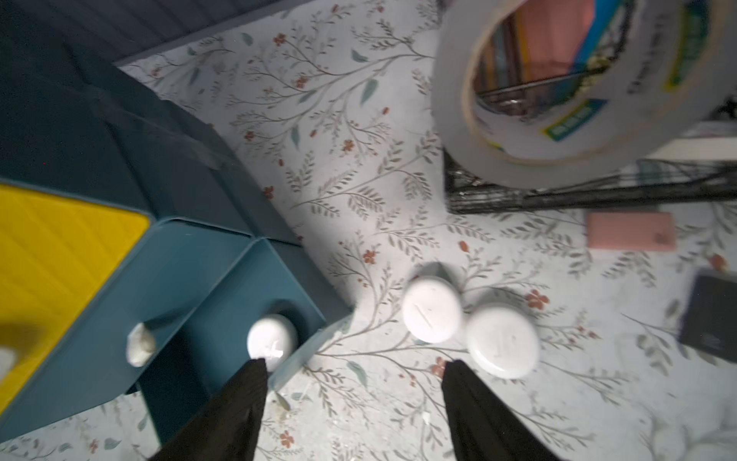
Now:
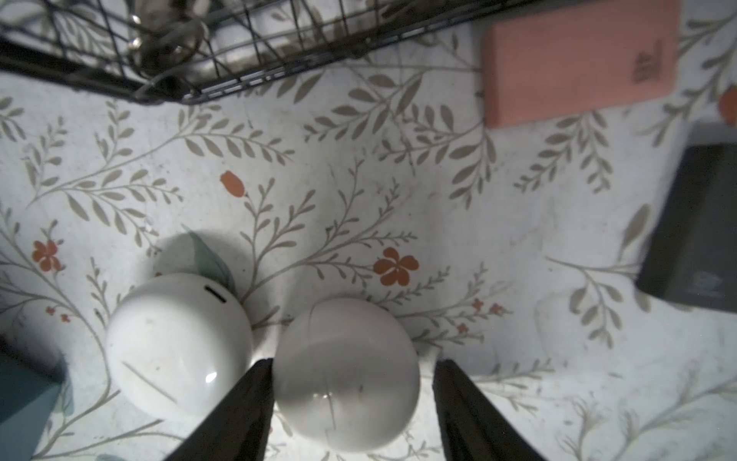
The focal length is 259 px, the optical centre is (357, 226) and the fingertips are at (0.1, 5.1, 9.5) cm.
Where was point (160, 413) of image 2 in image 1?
[419, 333]
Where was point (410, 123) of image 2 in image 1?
[550, 239]
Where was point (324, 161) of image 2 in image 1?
[508, 245]
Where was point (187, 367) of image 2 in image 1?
[444, 313]
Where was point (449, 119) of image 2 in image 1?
[569, 241]
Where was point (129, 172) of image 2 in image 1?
[419, 232]
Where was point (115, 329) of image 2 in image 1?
[412, 289]
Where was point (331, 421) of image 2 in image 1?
[497, 352]
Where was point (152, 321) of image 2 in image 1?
[434, 289]
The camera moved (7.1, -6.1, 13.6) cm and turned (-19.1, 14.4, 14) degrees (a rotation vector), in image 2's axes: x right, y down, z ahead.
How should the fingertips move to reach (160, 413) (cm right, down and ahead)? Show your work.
Match in image 1: (419, 333)
Lens distortion: small
Without the rotation = (419, 333) rotated by (19.1, -14.4, -14) degrees = (362, 231)
Disparity in x = 362 − 160 = 202 px
Pixels from centre = 362 − 357 = 5 px
Depth = (focal length × move right − pixels from centre × move ahead) ÷ disparity = (259 × 7.1 − 5 × 13.6) ÷ 202 = (1838.9 − 68) ÷ 202 = 1770.9 ÷ 202 = 8.8 cm
Right of the camera ≈ -6.7 cm
Down from the camera ≈ 6.0 cm
From the fingertips = (right, down, depth) − fingertips = (-6.7, 6.0, 8.8) − (0.1, 5.1, 9.5) = (-6.8, 0.9, -0.7) cm
Would closing now pinch that exact spot? no
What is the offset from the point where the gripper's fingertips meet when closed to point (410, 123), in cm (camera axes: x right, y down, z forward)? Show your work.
Match in image 1: (550, 239)
Lens distortion: small
Without the rotation = (550, 239) rotated by (19.1, -14.4, -14) degrees = (460, 118)
Disparity in x = 460 − 410 = 50 px
Pixels from centre = 460 − 357 = 103 px
Depth = (focal length × move right − pixels from centre × move ahead) ÷ disparity = (259 × 7.1 − 103 × 13.6) ÷ 50 = (1838.9 − 1400.8) ÷ 50 = 438.1 ÷ 50 = 8.8 cm
Right of the camera ≈ 1.8 cm
Down from the camera ≈ -3.2 cm
From the fingertips = (right, down, depth) − fingertips = (1.8, -3.2, 8.8) − (0.1, 5.1, 9.5) = (1.7, -8.3, -0.7) cm
Would closing now pinch that exact spot? no
